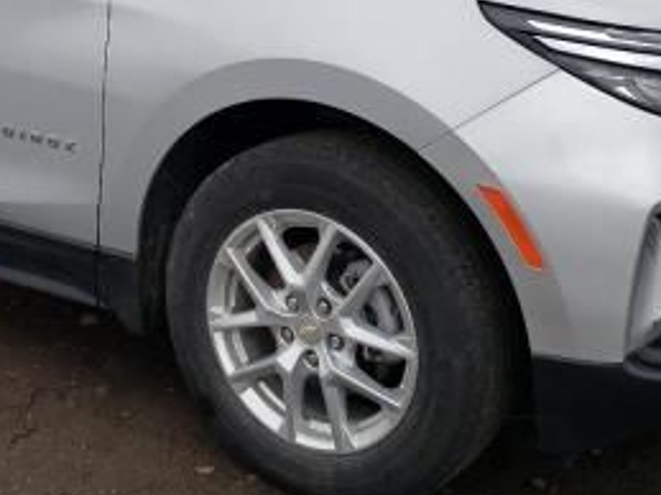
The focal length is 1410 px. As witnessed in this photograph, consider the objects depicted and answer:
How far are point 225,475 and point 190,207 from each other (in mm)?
663

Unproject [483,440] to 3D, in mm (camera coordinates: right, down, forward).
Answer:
(310, 392, 2982)

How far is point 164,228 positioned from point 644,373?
117 cm

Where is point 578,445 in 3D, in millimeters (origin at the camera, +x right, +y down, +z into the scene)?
(488, 389, 2906)

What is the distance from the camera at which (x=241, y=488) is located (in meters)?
3.34

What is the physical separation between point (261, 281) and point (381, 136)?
461 mm

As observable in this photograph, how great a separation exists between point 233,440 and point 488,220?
917 millimetres

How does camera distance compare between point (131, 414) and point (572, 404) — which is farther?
point (131, 414)

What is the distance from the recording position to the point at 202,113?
10.2 feet

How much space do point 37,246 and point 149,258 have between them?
1.09 feet

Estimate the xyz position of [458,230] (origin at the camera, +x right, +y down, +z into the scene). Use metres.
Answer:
(0.25, -0.04, 2.87)

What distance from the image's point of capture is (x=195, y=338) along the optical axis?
129 inches

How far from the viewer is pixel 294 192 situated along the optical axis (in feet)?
9.92

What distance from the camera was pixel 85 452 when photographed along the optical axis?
350 cm

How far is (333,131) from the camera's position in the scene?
302 cm

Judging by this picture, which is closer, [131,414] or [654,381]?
[654,381]

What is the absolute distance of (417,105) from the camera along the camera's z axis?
2.79 meters

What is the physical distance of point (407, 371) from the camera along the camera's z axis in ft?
9.84

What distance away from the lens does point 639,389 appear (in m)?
2.80

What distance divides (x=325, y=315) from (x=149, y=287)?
54cm
